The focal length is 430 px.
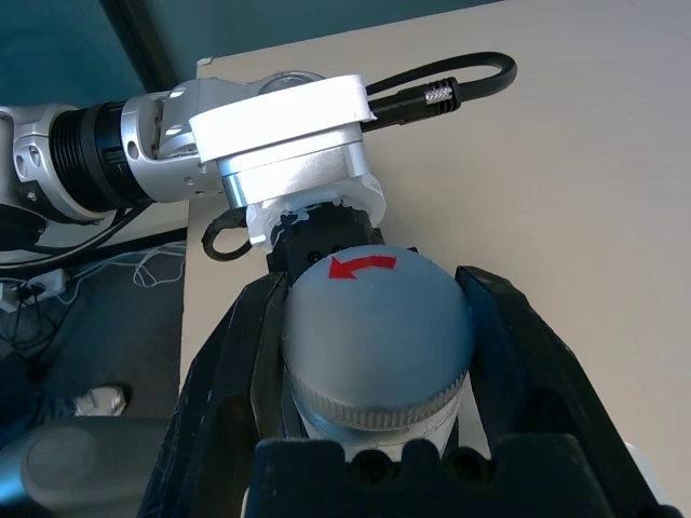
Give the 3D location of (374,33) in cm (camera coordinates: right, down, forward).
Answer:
(5.0, -32.0, 60.2)

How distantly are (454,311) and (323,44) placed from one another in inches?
23.19

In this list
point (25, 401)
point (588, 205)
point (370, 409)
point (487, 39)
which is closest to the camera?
point (370, 409)

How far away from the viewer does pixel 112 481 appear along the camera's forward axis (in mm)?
411

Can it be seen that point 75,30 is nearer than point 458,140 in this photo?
No

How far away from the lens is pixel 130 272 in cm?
118.8

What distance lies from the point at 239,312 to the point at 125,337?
1.103 meters

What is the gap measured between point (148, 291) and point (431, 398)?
3.855ft

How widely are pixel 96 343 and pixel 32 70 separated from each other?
0.701 metres

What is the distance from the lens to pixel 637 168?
14.50 inches

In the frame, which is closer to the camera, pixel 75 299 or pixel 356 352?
pixel 356 352

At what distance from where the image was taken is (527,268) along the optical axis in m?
0.319

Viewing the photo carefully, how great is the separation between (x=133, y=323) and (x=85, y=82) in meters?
0.638

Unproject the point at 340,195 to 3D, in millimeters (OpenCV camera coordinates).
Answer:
(1, -26, 178)

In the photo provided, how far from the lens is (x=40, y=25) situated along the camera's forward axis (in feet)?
3.216

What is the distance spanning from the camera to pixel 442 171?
399mm

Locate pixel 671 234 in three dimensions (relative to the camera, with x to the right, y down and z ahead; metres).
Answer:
(0.254, -0.018, 0.321)

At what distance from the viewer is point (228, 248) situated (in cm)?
35.8

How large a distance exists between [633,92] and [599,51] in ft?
0.305

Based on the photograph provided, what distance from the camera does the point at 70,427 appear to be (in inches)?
15.80

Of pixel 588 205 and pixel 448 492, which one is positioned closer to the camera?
pixel 448 492

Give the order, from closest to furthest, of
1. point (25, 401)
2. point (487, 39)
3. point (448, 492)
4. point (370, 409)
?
point (448, 492), point (370, 409), point (487, 39), point (25, 401)

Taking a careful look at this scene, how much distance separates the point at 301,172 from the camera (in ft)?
0.473
